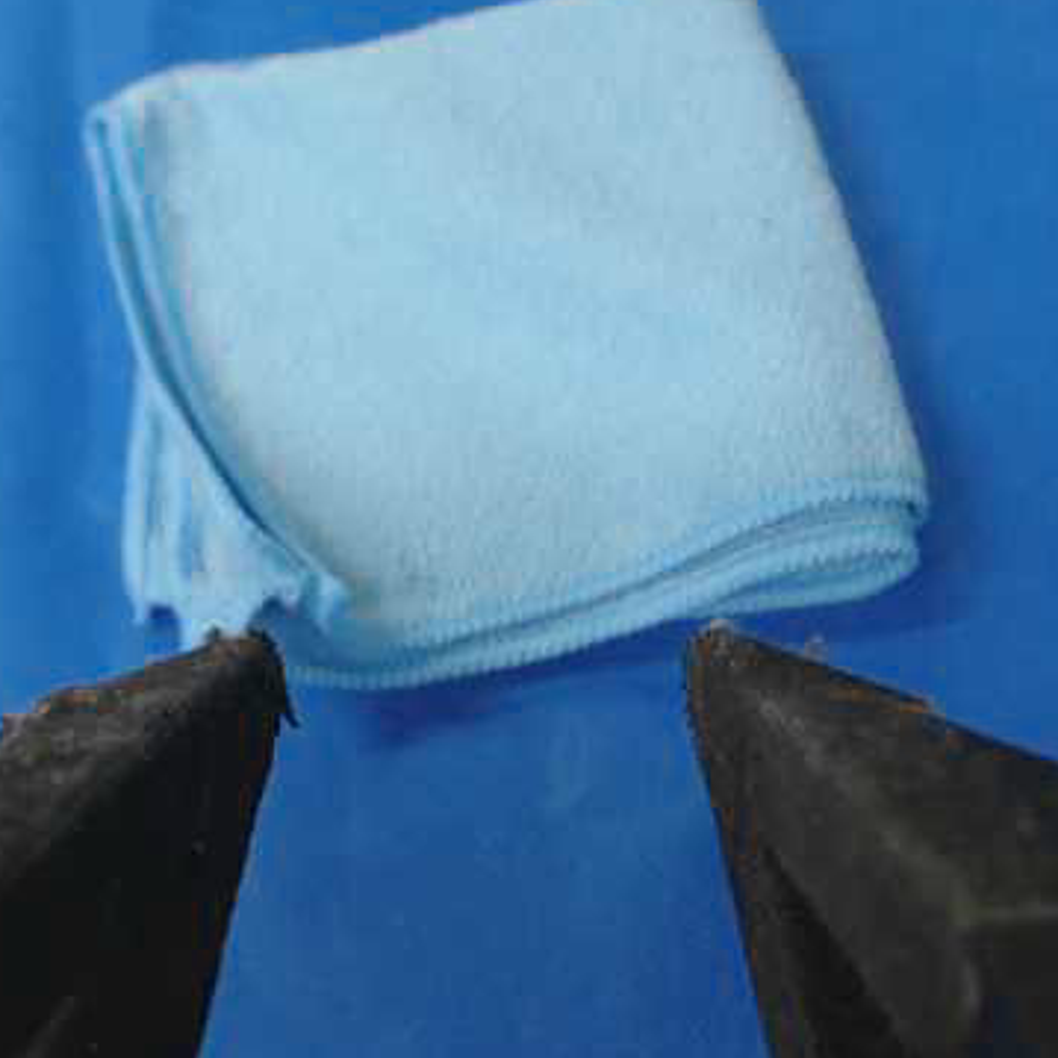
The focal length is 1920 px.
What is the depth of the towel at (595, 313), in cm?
37.8
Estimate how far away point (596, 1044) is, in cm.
31.4
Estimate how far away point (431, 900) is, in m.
0.33
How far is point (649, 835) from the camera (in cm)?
33.4
